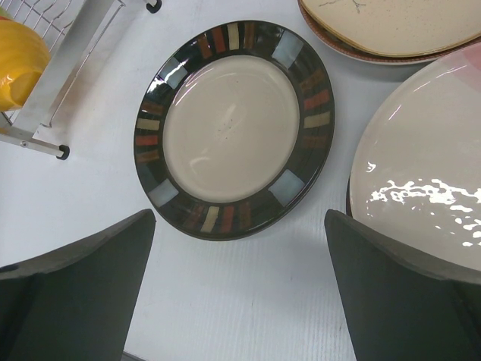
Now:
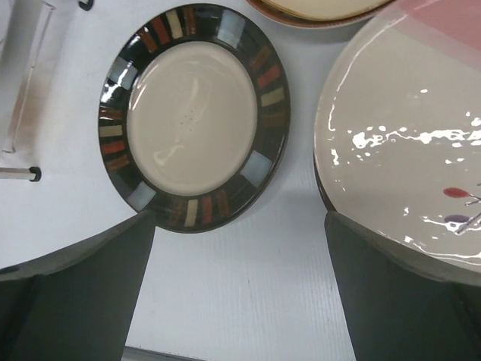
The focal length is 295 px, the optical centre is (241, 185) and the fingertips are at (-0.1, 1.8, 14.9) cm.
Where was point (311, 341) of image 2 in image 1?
out of view
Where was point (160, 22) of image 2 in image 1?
[220, 32]
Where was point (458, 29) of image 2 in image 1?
out of view
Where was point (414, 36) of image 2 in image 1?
[473, 85]
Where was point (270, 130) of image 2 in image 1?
[309, 151]
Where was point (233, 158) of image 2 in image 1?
[264, 172]
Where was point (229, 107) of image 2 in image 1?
[269, 123]
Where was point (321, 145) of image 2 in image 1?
[358, 175]
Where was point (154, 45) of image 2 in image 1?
[209, 52]
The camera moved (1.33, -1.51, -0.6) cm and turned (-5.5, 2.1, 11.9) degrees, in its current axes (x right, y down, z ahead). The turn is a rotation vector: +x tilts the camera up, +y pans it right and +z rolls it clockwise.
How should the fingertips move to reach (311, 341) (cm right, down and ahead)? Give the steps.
Same point in image 1: out of view, so can't triangulate
Depth by eye ≈ 27.5 cm
Right of the camera ≈ 6.6 cm
Down from the camera ≈ 14.7 cm
Offset = (right, down, depth) − fingertips = (6.6, 14.7, 27.5) − (-0.1, 1.8, 14.9) = (6.7, 12.9, 12.6) cm
If I closed now, would that point be between the fingertips? no
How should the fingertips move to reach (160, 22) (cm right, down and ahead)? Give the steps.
Same point in image 1: (220, 32)
Lens distortion: small
Without the rotation = (220, 32) rotated by (5.5, -2.1, -11.9) degrees = (172, 3)
Shift in y = 3 − 22 = -19 px
Pixels from centre = 3 − 185 = -182 px
Depth = (focal length × move down − pixels from centre × move ahead) / shift = (295 × (-1.51) − (-182) × (-0.6)) / (-19) = (-445.45 − 109.2) / (-19) = -554.65 / (-19) = 29.2 cm
Right of the camera ≈ -8.2 cm
Down from the camera ≈ -16.5 cm
Offset = (right, down, depth) − fingertips = (-8.2, -16.5, 29.2) − (-0.1, 1.8, 14.9) = (-8.1, -18.3, 14.3) cm
If I closed now, would that point be between the fingertips? no
